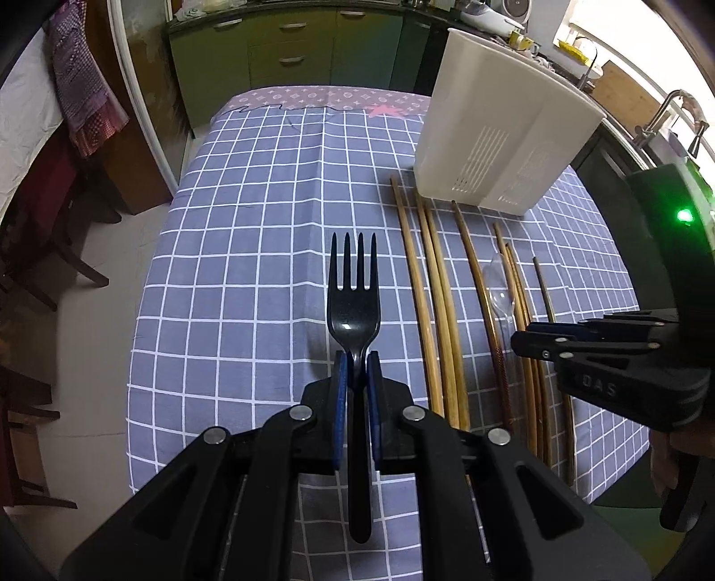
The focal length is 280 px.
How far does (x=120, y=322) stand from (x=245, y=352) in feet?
3.661

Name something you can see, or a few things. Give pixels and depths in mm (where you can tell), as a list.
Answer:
- checked tablecloth (250, 267): 199 mm
- white slotted utensil holder (500, 133): 166 mm
- black plastic fork (355, 311): 132 mm
- spoon (498, 286): 217 mm
- floor (90, 447)
- sink faucet (661, 113)

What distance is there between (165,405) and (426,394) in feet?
0.604

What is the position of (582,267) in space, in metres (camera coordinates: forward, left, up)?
(0.245, -0.274, 0.030)

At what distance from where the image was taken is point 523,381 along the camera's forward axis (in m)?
0.182

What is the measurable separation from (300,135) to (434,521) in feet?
1.101

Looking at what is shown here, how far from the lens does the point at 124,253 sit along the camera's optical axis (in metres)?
0.954

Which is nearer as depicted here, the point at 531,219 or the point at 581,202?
the point at 531,219

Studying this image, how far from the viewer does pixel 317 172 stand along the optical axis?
24.9 cm

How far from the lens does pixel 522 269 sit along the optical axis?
0.755 feet

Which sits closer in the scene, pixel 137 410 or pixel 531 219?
pixel 137 410

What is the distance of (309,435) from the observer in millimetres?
69

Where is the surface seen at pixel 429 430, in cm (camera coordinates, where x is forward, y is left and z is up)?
(6.6, -2.0, -3.7)

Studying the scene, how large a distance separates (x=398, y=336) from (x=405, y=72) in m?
1.696

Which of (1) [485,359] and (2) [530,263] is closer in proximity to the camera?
(1) [485,359]

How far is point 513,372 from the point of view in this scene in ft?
0.606

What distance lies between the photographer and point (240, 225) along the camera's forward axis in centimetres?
21.4

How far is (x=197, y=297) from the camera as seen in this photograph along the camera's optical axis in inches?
7.25
